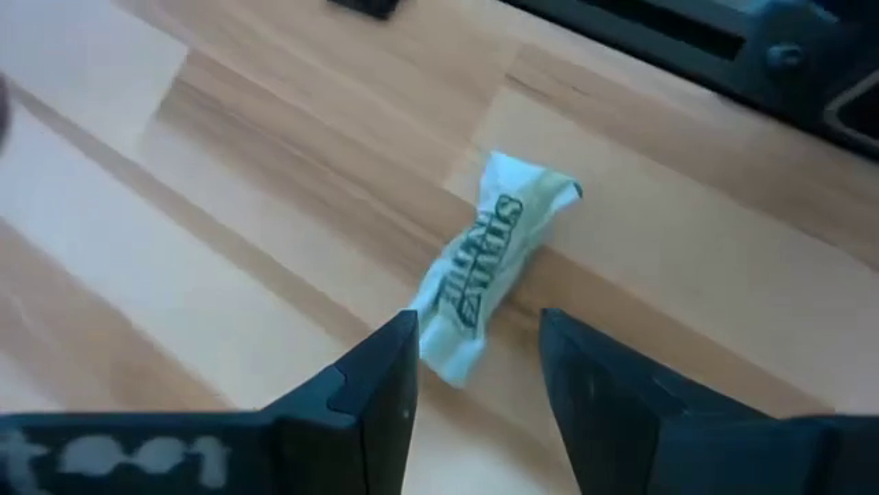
**How far away along the pointing direction is the pale green Truvia sachet at pixel (526,191) from the gripper fingertips?**
0.4 in.

**Horizontal and vertical move so the jaws point at the pale green Truvia sachet at pixel (526,191)?
1: right by 0.4 in and down by 1.3 in
2: right by 0.4 in and up by 1.3 in**
2

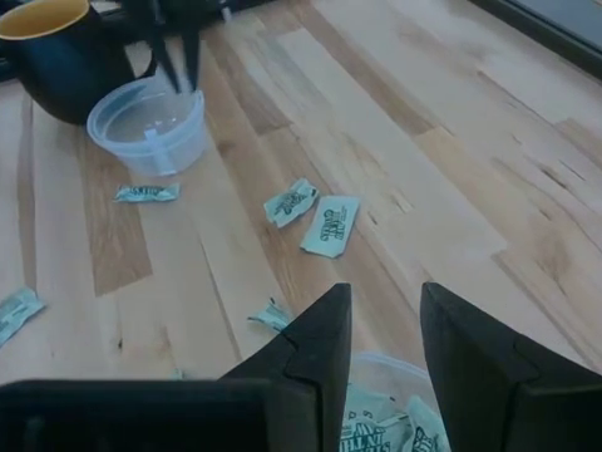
**How far away along the pointing direction is the cup at pixel (68,60) from the gripper fingertips?
1: 23.3 in
2: 13.0 in**
2

**Horizontal and vertical move so the jaws point at the cup at pixel (68,60)?
1: left by 11.2 in and down by 2.8 in
2: left by 11.2 in and up by 2.8 in
3: right by 11.2 in and up by 2.8 in
4: right by 11.2 in and down by 2.8 in**
2

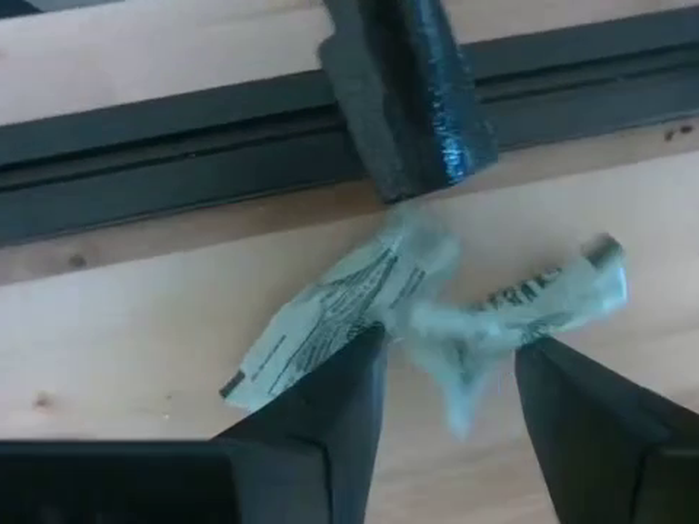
**Horizontal and vertical move so the jaws point at the black metal frame rail at pixel (57,175)?
1: right by 3.0 in and down by 1.6 in
2: left by 3.0 in and down by 1.6 in
3: left by 3.0 in and up by 1.6 in
4: right by 3.0 in and up by 1.6 in**
3

